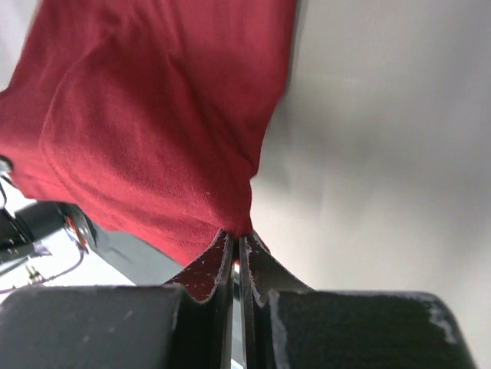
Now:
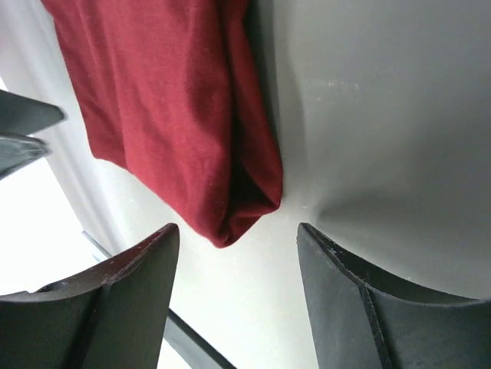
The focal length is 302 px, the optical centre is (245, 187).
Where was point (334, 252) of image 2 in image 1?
on the gripper
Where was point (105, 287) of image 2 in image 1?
on the gripper
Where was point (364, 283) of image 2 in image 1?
on the gripper
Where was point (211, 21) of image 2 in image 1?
moved
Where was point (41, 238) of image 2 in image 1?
out of view
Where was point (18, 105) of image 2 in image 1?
out of view
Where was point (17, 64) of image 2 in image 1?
out of view
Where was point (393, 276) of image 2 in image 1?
on the gripper
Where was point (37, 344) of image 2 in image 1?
on the gripper
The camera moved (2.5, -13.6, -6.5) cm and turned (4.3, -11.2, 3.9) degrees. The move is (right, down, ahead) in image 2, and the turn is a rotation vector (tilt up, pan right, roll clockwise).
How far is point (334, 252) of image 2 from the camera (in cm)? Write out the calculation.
Match in image 1: it moves with the camera, so can't triangulate
Depth by eye ≈ 10.3 cm
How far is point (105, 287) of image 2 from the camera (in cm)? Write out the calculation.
Match in image 1: it moves with the camera, so can't triangulate
Depth by eye ≈ 7.2 cm
